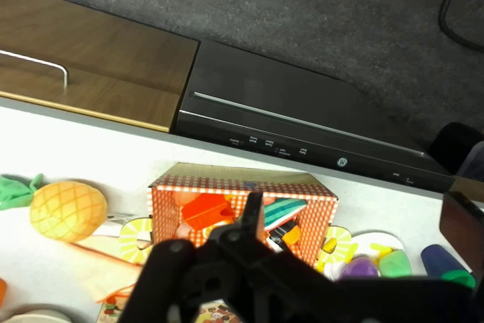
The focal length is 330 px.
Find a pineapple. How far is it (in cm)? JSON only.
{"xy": [68, 207], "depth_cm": 45.9}
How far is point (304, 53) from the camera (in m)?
1.337
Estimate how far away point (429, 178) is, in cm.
70.3
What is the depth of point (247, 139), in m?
0.586
